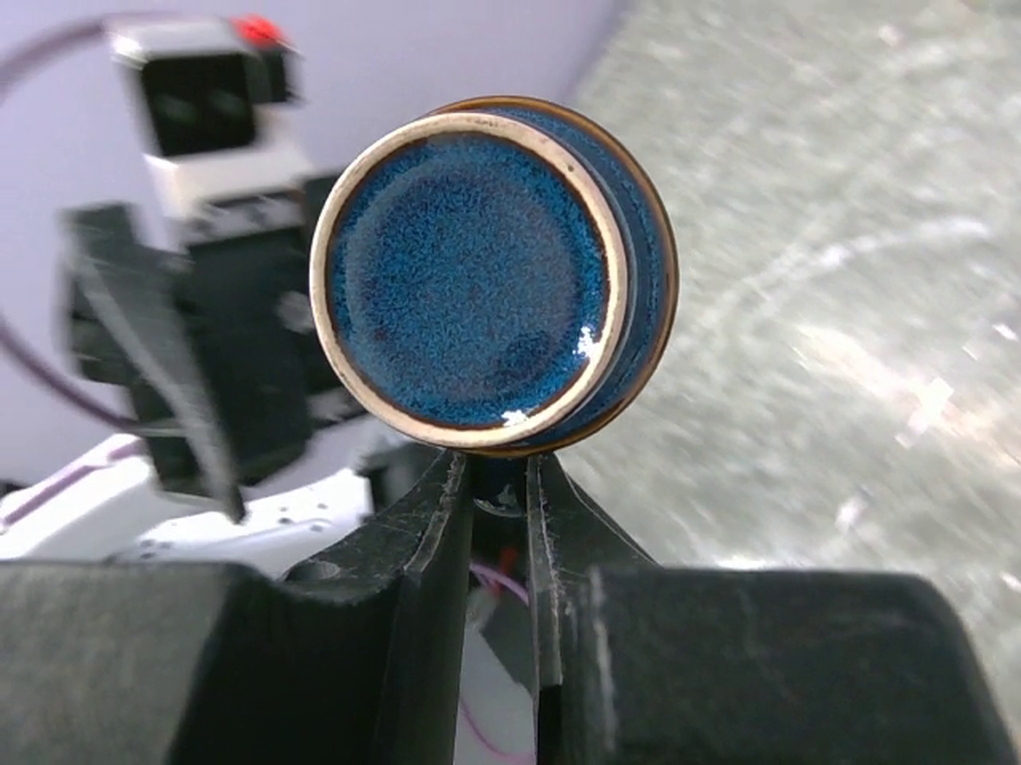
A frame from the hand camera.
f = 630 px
A gripper closing on the dark blue mug at (495, 286) needs an opening of about 6 centimeters.
